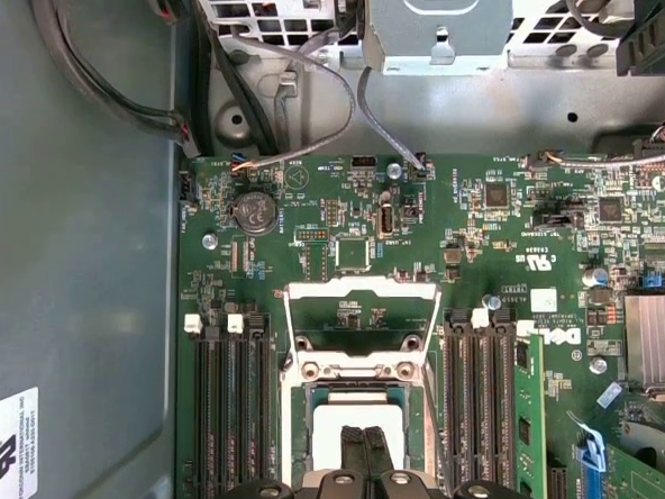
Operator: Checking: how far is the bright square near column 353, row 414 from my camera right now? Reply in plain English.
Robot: The distance between the lens and the bright square near column 353, row 414 is 210 mm.
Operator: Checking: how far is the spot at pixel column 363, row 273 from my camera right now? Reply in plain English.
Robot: The distance between the lens and the spot at pixel column 363, row 273 is 225 mm.
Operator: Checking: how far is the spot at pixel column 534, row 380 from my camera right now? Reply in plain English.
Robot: The distance between the lens and the spot at pixel column 534, row 380 is 192 mm.
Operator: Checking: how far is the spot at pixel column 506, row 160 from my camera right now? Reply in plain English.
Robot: The distance between the lens and the spot at pixel column 506, row 160 is 228 mm.
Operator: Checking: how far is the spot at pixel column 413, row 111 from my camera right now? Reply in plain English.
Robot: The distance between the lens and the spot at pixel column 413, row 111 is 246 mm.
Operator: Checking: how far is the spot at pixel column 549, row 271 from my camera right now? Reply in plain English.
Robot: The distance between the lens and the spot at pixel column 549, row 271 is 223 mm.
